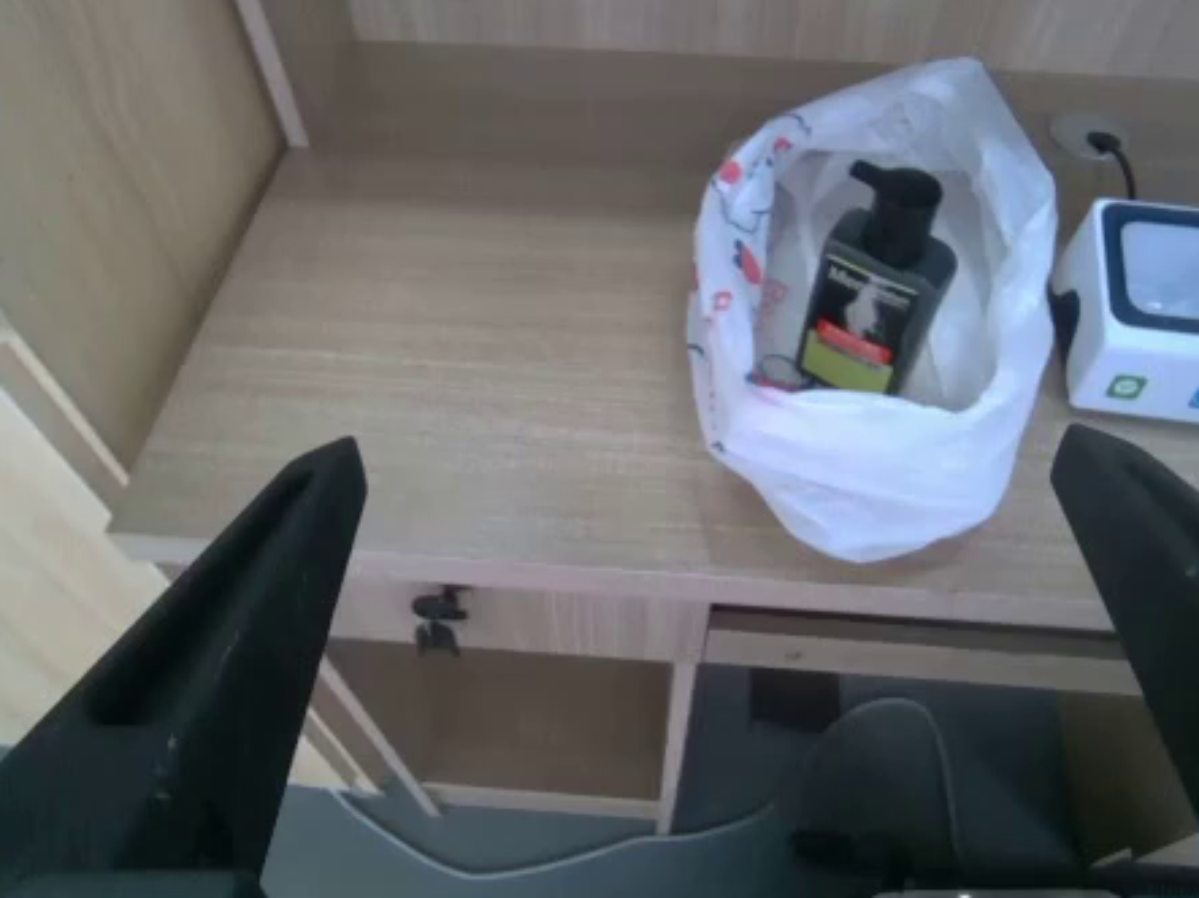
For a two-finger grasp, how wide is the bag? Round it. Probably around 0.20 m.
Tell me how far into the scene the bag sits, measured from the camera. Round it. 0.41 m from the camera.
